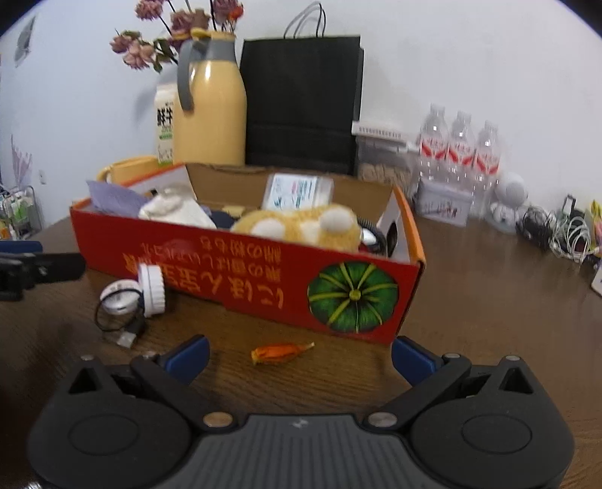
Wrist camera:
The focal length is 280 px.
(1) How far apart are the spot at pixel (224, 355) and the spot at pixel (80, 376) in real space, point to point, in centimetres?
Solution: approximately 12.0 cm
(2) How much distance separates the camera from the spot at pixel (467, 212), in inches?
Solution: approximately 17.9 in
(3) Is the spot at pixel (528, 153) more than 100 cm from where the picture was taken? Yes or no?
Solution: no
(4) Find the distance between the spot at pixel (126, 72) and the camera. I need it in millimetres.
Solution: approximately 608 mm
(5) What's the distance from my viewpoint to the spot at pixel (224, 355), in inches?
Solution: approximately 7.0 in
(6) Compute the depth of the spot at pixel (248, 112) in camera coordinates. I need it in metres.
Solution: approximately 0.509 m
